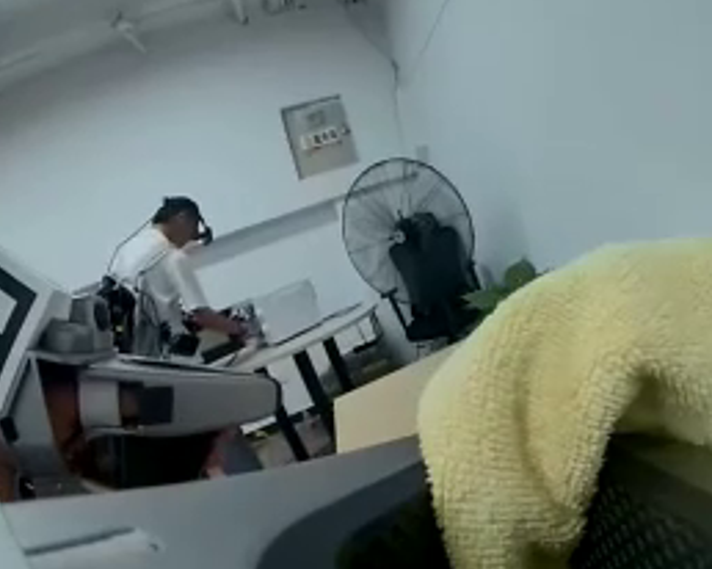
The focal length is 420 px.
Prompt: Find the depth of point (503,244). (Unit: m) Round it.
Response: 2.2

Prompt: Find the depth of point (660,64). (Unit: m) Round it.
Response: 0.7

Prompt: Find the depth of point (241,15). (Unit: m) Round it.
Response: 3.0

Prompt: Find the depth of point (547,133). (Unit: m) Round it.
Response: 1.4

Prompt: Find the depth of point (288,208). (Unit: m) Round it.
Response: 3.1

Prompt: Find the depth of point (495,153). (Unit: m) Round it.
Response: 1.9

Prompt: Is the gap between the camera and the yellow cloth at (586,390) smaller than 0.03 m? (Y/N)
Response: N.

